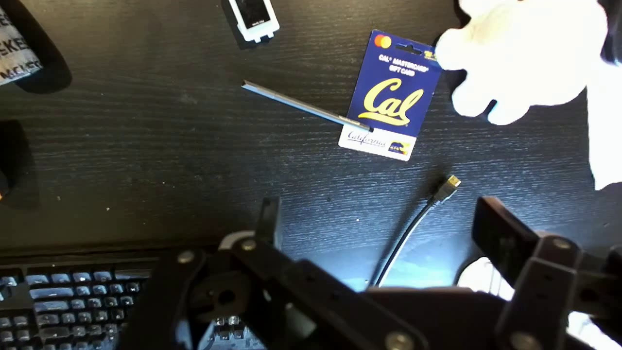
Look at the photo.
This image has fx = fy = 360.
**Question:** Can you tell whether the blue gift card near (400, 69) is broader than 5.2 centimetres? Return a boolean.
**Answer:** true

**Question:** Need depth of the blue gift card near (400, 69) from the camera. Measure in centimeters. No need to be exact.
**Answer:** 40

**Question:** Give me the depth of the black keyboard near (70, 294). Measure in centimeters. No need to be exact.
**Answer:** 44

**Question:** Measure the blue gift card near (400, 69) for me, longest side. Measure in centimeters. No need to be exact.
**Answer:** 13

